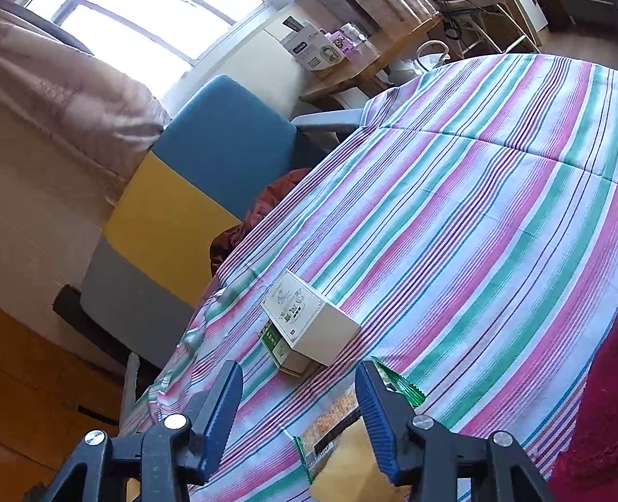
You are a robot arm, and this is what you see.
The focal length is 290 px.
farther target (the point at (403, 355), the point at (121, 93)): The point at (121, 93).
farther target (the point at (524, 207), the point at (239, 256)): The point at (239, 256).
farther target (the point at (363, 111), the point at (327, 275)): The point at (363, 111).
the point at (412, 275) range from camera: 0.251 m.
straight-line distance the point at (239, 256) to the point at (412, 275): 0.342 m.
